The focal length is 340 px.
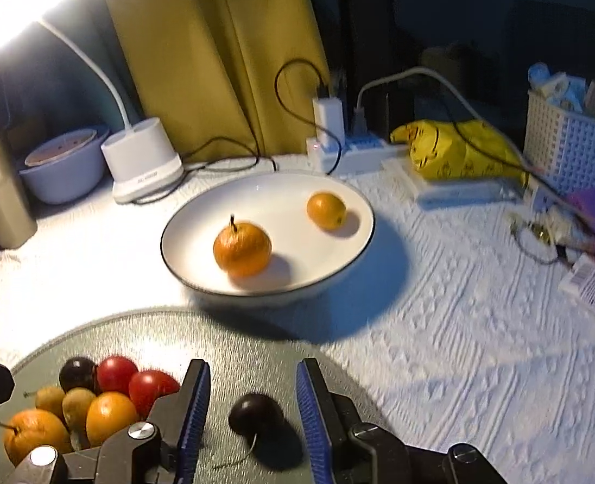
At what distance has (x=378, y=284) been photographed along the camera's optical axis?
0.245m

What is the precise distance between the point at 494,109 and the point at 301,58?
13.07 inches

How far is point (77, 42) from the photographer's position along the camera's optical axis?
29.2 cm

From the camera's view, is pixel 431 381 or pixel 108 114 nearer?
pixel 431 381

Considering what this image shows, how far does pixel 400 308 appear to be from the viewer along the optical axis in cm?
22.5

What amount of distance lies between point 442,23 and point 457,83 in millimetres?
99

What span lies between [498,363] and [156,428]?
200 mm

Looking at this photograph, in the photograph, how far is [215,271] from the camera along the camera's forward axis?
263 millimetres

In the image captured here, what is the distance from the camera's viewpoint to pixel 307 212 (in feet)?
0.972

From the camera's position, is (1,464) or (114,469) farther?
(1,464)

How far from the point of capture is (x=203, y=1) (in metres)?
0.307

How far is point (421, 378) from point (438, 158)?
0.222 m

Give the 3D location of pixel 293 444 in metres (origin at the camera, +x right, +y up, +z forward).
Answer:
(0.001, -0.104, 0.150)

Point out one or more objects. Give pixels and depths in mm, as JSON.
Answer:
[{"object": "desk", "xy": [448, 360], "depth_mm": 186}]

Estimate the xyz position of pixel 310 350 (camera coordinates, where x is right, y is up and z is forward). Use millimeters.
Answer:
(9, -67, 201)

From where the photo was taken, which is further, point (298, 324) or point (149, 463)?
point (298, 324)

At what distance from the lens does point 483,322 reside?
206 mm

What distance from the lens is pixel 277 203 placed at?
0.331m
